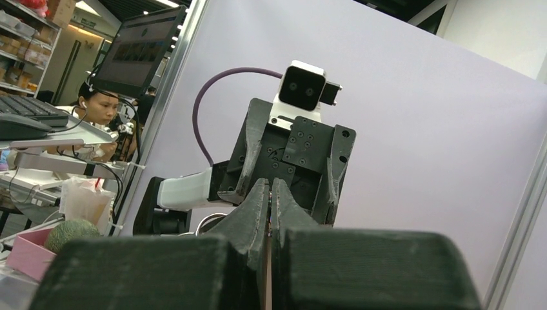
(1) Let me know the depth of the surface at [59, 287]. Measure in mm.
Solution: 31
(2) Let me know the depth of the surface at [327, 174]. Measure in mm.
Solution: 228
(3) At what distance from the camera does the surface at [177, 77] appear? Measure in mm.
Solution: 682
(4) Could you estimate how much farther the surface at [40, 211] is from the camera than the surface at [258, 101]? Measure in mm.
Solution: 803
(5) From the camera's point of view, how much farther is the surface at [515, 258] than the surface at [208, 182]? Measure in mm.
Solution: 327
